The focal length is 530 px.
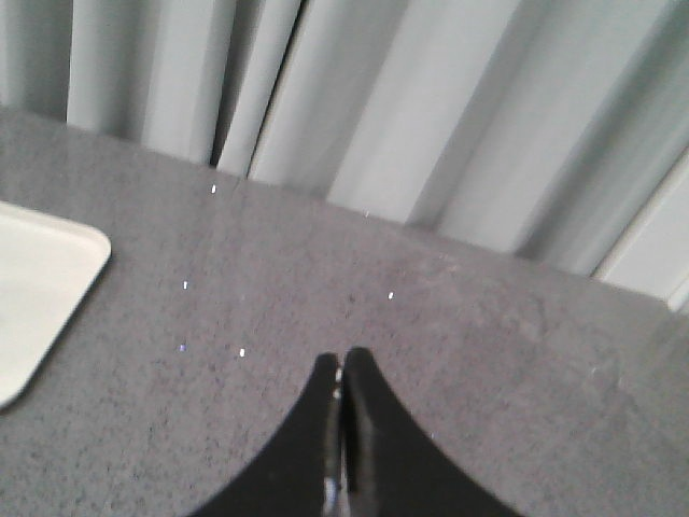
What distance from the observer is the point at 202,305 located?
0.517 metres

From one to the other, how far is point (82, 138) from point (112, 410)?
1.352 ft

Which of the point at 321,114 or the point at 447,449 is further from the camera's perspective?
the point at 321,114

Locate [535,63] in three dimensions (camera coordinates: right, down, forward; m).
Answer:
(0.241, -0.227, 0.663)

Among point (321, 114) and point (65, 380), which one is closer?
point (65, 380)

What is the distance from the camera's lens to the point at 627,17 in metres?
0.611

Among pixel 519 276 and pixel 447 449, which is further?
pixel 519 276

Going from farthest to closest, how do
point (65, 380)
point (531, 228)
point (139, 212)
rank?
point (531, 228) > point (139, 212) > point (65, 380)

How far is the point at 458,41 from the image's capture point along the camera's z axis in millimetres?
628

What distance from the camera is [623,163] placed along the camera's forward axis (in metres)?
0.719

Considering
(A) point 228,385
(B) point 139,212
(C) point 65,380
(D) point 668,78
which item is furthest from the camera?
(D) point 668,78

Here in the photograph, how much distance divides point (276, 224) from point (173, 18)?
26.5 cm

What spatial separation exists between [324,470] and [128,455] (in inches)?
14.33

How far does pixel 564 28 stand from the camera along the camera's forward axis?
63.6cm

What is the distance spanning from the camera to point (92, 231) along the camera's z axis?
52.9cm

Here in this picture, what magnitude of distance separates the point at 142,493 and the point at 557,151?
0.611m

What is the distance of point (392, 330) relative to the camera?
0.574 metres

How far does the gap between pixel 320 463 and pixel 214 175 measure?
66.8cm

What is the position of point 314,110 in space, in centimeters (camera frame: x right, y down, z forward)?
(-3.4, -17.4, 68.1)

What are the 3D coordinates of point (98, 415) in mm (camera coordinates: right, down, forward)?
(-180, 125, 397)

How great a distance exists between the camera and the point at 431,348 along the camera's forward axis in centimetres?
56.9

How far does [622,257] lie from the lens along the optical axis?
0.772 metres

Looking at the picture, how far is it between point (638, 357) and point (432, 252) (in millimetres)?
287
